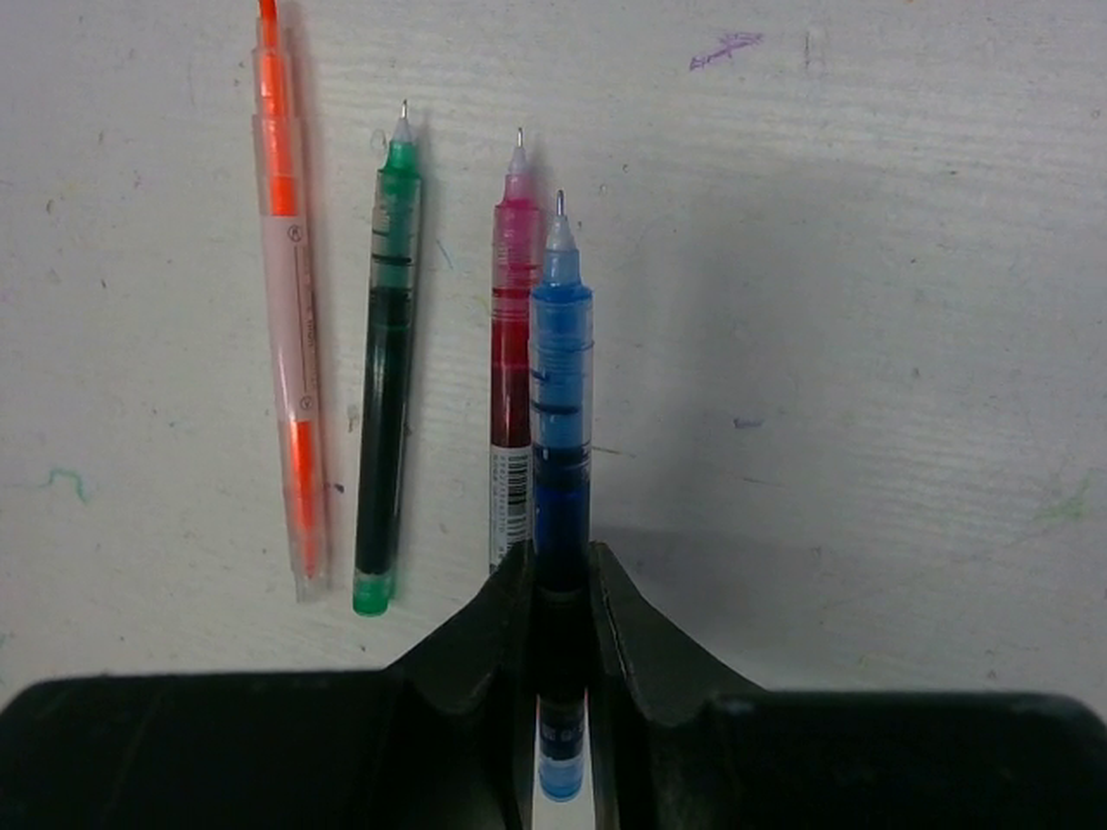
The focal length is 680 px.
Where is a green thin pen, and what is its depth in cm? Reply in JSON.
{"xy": [390, 338], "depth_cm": 15.3}
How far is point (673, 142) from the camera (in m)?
0.131
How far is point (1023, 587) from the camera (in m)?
0.136
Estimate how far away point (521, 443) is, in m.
0.151
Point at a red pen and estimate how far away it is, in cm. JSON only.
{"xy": [516, 225], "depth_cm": 14.0}
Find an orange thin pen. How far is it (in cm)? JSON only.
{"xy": [289, 294], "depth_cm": 15.8}
